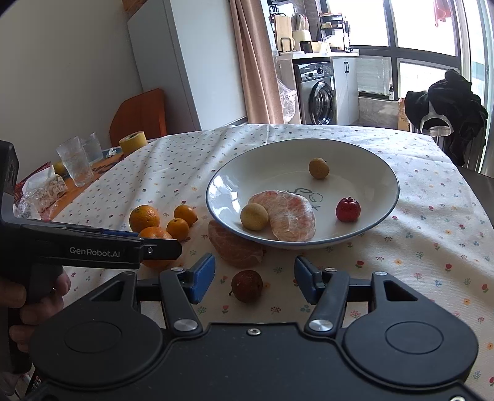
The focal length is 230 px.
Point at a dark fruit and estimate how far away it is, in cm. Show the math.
Location: (247, 285)
Edges: (231, 286), (263, 286)
Span in the image = 263 − 231 = 32 px
Actual span ≈ 2.4 cm
Distance = focal length × actual span ÷ span in the image = 230 × 2.4 ÷ 32 = 17.2 cm
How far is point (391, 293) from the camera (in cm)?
7.3
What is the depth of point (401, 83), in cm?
196.9
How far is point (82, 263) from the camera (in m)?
0.11
